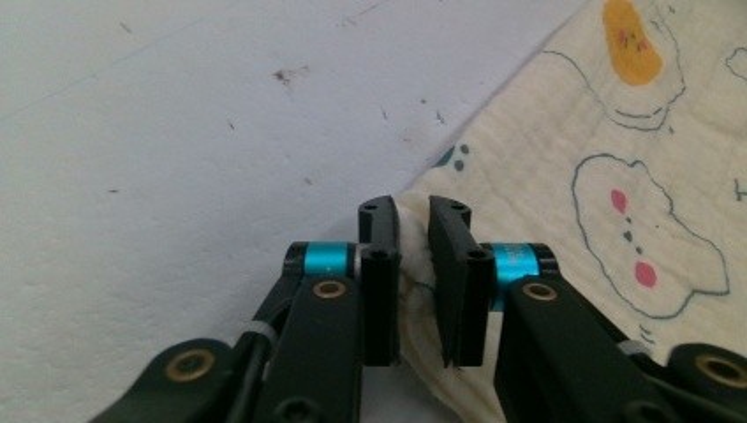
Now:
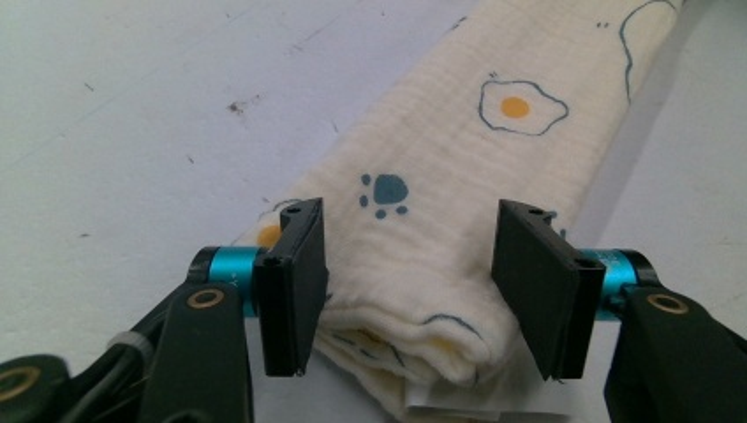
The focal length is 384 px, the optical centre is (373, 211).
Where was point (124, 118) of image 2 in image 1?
[162, 69]
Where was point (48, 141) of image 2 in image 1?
[78, 81]
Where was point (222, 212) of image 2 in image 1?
[262, 187]
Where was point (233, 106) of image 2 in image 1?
[279, 74]
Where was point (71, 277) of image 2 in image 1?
[97, 235]
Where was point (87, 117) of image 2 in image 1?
[121, 60]
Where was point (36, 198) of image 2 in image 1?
[62, 142]
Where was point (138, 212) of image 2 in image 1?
[172, 174]
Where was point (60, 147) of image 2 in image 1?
[91, 89]
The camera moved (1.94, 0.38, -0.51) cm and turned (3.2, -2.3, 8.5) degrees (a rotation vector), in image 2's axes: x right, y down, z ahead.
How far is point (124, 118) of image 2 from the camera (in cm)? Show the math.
Match in image 1: (162, 69)
Lens distortion: small
With the camera's turn undone = (162, 69) rotated by (-3.2, 2.3, -8.5) degrees = (169, 126)
Disparity in x = 169 - 124 = 45 px
Pixels from centre = 169 - 373 = -204 px
Depth = (focal length * move right - pixels from centre * move ahead) / disparity = (384 * 1.94 - (-204) * (-0.51)) / 45 = (744.96 - 104.04) / 45 = 640.92 / 45 = 14.2 cm
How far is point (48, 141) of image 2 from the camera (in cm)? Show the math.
Match in image 1: (78, 81)
Lens distortion: small
With the camera's turn undone = (78, 81) rotated by (-3.2, 2.3, -8.5) degrees = (92, 150)
Disparity in x = 92 - 48 = 44 px
Pixels from centre = 92 - 373 = -281 px
Depth = (focal length * move right - pixels from centre * move ahead) / disparity = (384 * 1.94 - (-281) * (-0.51)) / 44 = (744.96 - 143.31) / 44 = 601.65 / 44 = 13.7 cm
